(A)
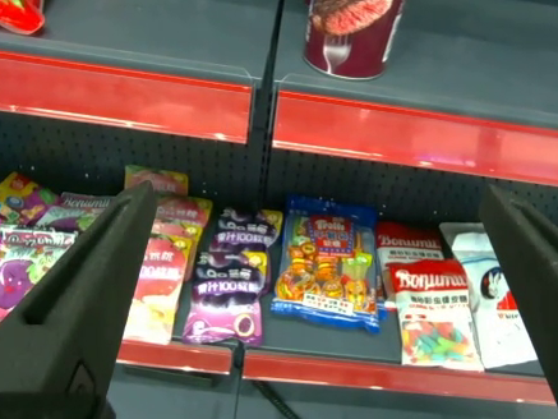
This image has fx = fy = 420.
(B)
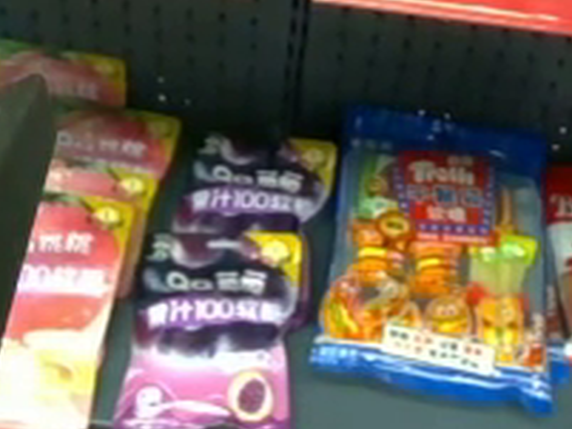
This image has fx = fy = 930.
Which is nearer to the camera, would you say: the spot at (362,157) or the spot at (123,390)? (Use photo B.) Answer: the spot at (123,390)
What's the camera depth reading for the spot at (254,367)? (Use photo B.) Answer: around 24.4 in
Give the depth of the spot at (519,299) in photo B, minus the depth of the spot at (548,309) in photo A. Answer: 21.8 in
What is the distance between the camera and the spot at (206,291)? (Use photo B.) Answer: around 26.0 in
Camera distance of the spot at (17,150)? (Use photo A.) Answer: around 29.7 in
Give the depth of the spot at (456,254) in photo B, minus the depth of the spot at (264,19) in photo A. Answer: 11.5 in
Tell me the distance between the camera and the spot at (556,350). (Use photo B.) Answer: around 25.5 in
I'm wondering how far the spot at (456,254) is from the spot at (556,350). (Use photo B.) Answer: around 3.8 in
